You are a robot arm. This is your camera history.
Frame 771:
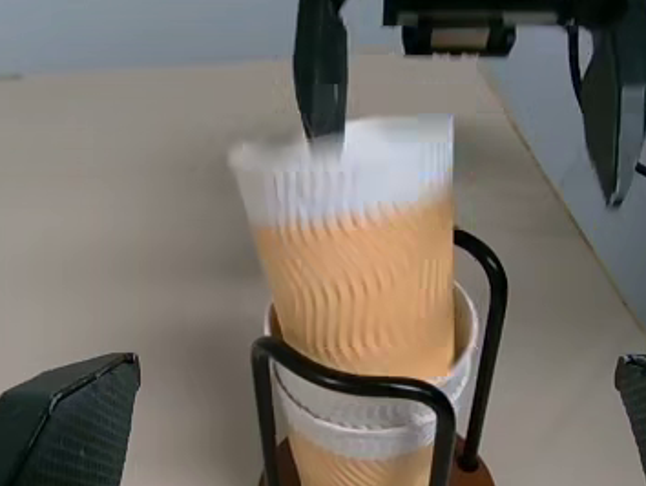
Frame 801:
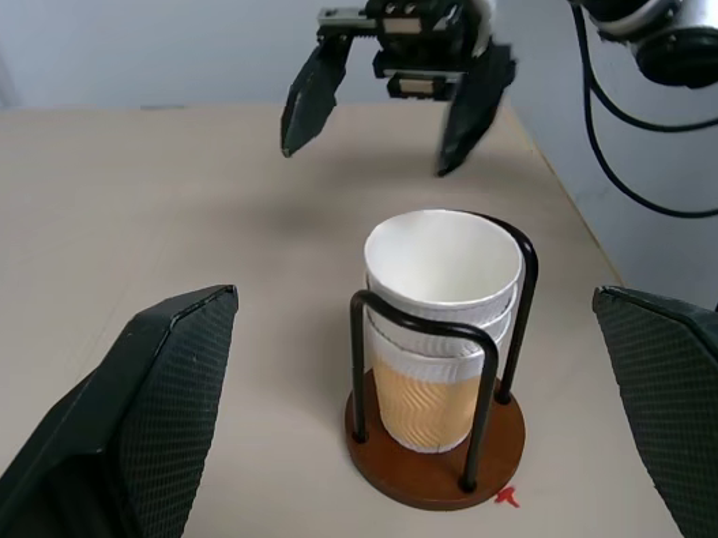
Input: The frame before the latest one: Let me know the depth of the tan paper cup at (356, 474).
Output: Roughly 25.5cm.
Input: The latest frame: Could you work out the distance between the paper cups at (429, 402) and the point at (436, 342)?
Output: Somewhere around 4.2cm.
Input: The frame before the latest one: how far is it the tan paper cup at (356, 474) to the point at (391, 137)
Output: About 12.2cm.
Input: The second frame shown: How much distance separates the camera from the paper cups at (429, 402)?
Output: 26.3cm from the camera.
